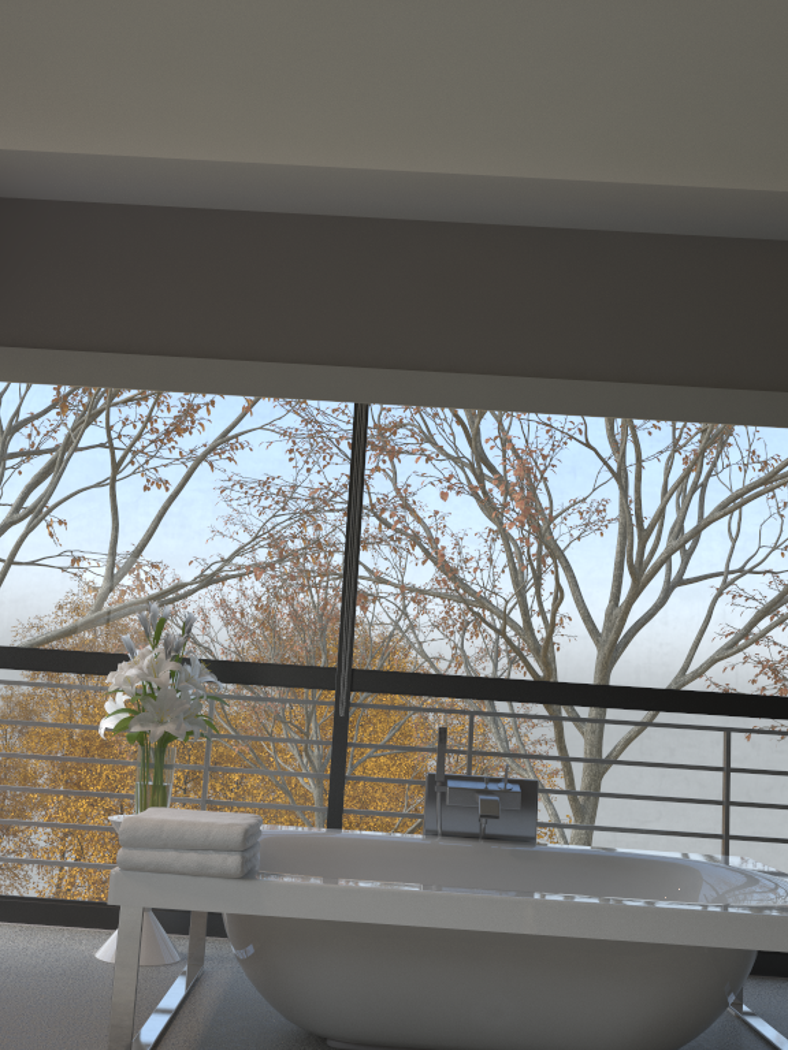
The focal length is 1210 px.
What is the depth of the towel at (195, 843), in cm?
309.0
